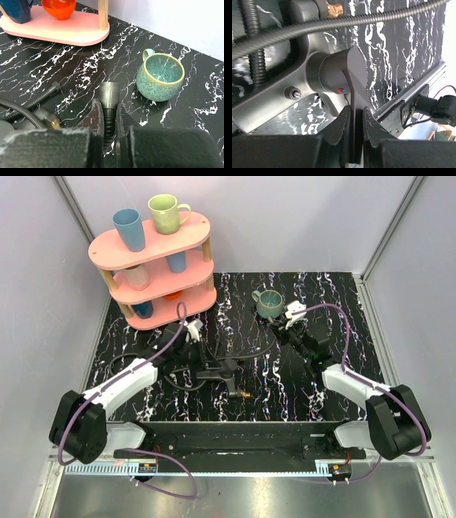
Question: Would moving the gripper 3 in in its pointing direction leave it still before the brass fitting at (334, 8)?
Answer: yes

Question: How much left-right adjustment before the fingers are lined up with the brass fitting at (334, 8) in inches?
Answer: 1.2 in left, roughly.

